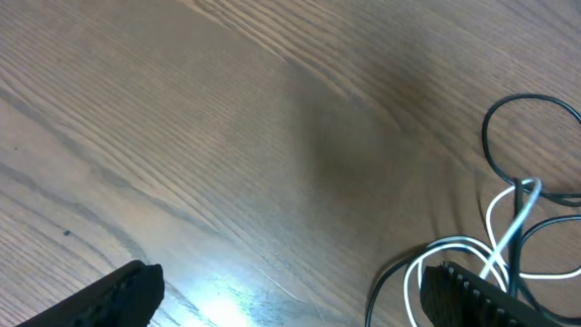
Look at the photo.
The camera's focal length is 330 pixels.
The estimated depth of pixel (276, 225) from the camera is 31 cm.
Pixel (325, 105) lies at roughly 34 cm from the camera.
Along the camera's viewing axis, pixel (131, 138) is 33 cm out.
